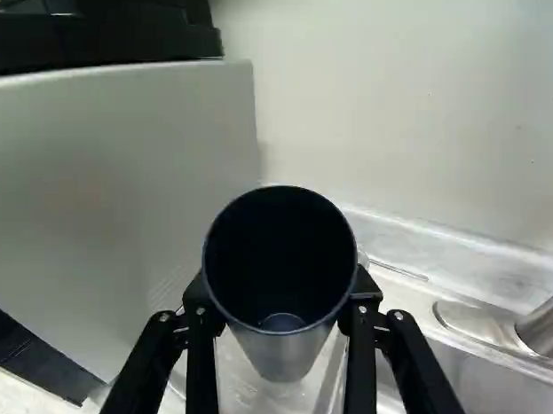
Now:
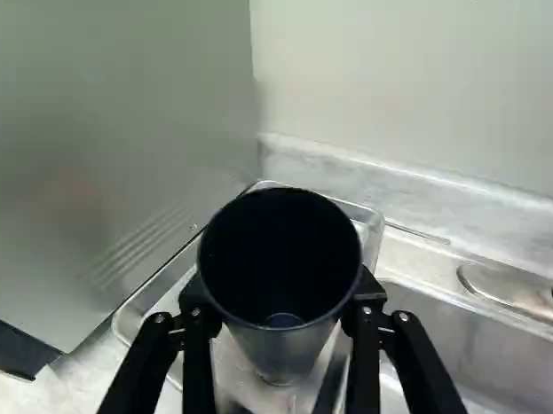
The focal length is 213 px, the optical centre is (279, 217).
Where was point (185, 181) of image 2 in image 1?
[203, 233]
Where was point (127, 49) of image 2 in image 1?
[171, 151]
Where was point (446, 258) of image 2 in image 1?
[424, 294]
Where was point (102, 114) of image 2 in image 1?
[152, 197]
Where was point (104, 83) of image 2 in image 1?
[155, 177]
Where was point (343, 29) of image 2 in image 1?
[330, 111]
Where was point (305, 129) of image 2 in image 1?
[301, 181]
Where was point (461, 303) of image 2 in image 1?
[438, 337]
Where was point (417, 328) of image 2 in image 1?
on the gripper
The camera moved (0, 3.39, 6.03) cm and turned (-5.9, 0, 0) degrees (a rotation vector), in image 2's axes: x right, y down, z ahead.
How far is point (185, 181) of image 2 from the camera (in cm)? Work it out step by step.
In image 1: (203, 233)
Lens distortion: small
Corrected for the turn = (203, 233) rotated by (5.9, 0, 0) degrees = (203, 211)
Disparity in y = 211 − 181 = 30 px
Pixels from centre = 211 − 217 = -6 px
Depth = (focal length × move down − pixels from centre × move ahead) ÷ disparity = (213 × 3.39 − (-6) × 6.03) ÷ 30 = (722.07 − (-36.18)) ÷ 30 = 758.25 ÷ 30 = 25.3 cm
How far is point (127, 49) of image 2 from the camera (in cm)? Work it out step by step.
In image 1: (171, 151)
Lens distortion: small
Corrected for the turn = (171, 151) rotated by (5.9, 0, 0) degrees = (167, 126)
Disparity in y = 126 − 49 = 77 px
Pixels from centre = 126 − 217 = -91 px
Depth = (focal length × move down − pixels from centre × move ahead) ÷ disparity = (213 × 3.39 − (-91) × 6.03) ÷ 77 = (722.07 − (-548.73)) ÷ 77 = 1270.8 ÷ 77 = 16.5 cm
